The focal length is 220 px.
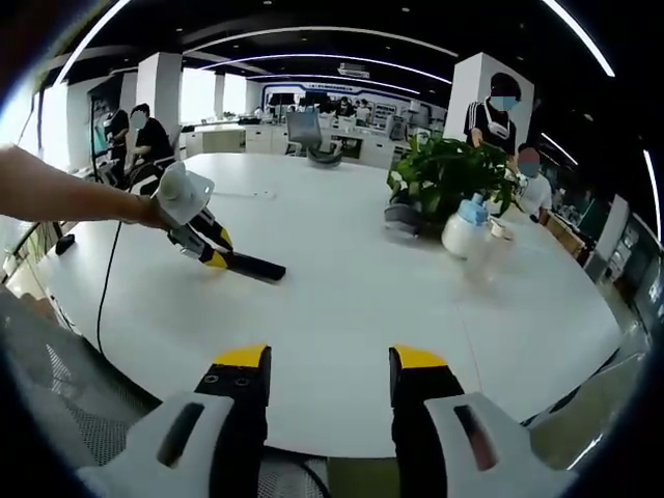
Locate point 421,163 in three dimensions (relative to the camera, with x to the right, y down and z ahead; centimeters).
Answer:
(23.4, -22.1, 49.6)

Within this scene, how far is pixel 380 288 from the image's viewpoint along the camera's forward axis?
0.38 meters

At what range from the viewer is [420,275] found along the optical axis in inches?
16.84

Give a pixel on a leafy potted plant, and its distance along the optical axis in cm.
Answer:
(446, 171), 45.3 cm

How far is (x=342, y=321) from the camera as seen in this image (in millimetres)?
317

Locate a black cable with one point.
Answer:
[104, 291]

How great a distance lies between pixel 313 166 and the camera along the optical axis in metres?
1.03

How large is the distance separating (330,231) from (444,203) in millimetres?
295

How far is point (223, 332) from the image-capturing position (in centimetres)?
26.6

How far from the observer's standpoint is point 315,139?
83.16 inches

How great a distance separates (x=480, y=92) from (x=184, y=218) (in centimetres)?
191.4

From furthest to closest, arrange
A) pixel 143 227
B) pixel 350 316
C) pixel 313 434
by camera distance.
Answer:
pixel 143 227 > pixel 350 316 > pixel 313 434

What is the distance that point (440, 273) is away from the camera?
443 mm

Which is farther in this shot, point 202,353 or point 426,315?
point 426,315

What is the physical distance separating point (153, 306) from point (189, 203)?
7.69 inches

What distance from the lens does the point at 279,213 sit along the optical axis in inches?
22.67

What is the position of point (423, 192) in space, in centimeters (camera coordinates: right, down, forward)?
(24.3, -14.9, 51.9)

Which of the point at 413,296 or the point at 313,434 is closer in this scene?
the point at 313,434

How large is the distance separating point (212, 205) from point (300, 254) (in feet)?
1.15

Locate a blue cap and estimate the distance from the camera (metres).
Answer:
[472,210], 0.415 metres
